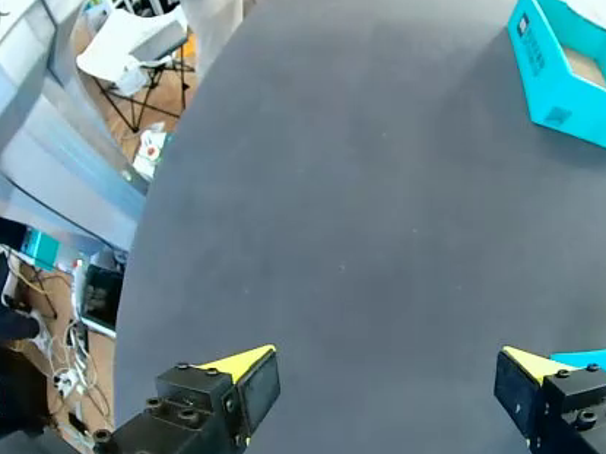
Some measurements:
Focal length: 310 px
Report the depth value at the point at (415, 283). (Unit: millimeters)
364
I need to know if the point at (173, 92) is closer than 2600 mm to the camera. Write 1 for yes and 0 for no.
1
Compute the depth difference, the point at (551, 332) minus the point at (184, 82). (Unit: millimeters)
-1265
